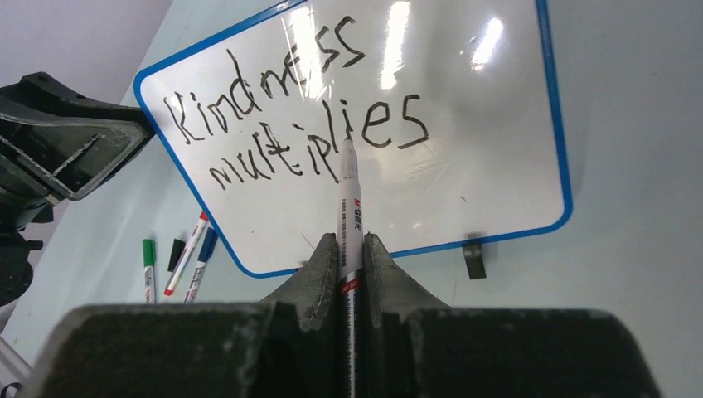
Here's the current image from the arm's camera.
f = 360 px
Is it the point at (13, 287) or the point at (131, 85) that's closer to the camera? the point at (13, 287)
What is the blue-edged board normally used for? Writing and drawing with markers
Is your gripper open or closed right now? Closed around a marker
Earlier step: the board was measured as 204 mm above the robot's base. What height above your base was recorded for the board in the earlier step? The board was recorded as 204 mm above the base.
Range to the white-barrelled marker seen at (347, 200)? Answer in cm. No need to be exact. 14 cm
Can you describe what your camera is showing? A black gripper holds a white marker over a blue-edged whiteboard reading "Kindness multiplies", with several more markers lying to the left on a pale surface.
